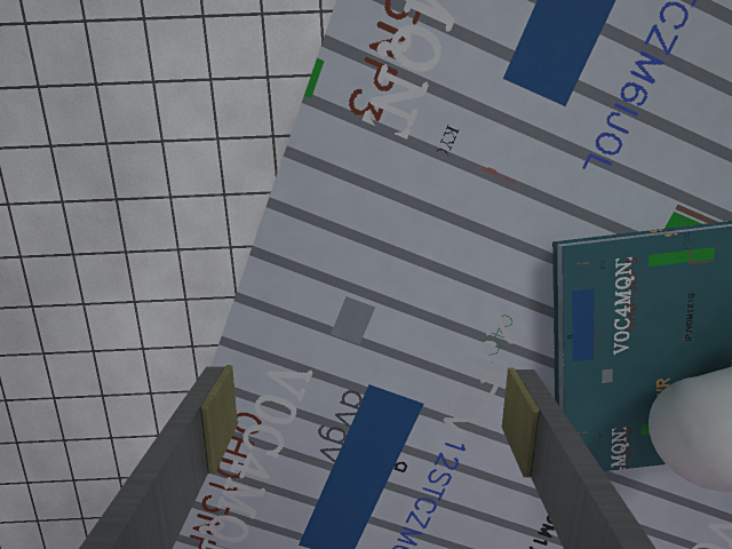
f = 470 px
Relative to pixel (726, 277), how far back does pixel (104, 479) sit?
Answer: About 3.7 centimeters
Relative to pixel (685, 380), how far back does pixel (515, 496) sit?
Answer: About 4.8 centimeters
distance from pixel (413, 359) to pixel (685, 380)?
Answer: About 13.2 centimeters
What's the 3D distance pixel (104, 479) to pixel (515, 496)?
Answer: About 23.9 centimeters
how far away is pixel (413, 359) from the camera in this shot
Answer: About 25.1 centimeters
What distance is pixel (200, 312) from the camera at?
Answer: About 24.3 centimeters
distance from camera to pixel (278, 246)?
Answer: About 23.4 centimeters
